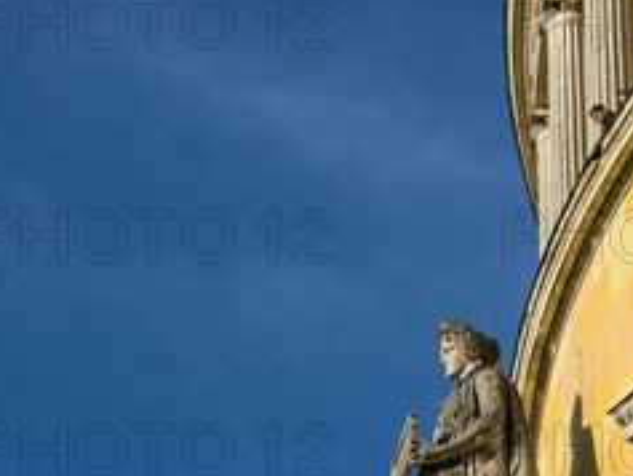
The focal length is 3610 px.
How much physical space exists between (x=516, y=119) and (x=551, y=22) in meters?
3.01

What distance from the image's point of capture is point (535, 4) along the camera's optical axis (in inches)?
1423

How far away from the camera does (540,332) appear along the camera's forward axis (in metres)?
31.7

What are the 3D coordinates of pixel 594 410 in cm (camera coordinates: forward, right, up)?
(2973, 229, -142)

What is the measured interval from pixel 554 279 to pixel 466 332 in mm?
2807

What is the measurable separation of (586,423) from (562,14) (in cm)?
650

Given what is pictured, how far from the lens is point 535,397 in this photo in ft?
104

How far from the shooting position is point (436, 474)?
2781 cm

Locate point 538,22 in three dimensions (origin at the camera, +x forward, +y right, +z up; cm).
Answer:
(3583, 219, 213)

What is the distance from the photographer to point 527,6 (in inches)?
1463

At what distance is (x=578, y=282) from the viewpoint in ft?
101

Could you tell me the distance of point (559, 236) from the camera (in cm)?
3111

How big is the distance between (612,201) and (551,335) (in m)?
1.98

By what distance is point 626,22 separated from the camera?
1303 inches

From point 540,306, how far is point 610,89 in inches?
87.6

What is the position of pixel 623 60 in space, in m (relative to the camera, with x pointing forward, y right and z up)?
(32.77, 2.78, 1.61)

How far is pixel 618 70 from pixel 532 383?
3011 mm

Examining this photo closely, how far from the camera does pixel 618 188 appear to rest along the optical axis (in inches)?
1174
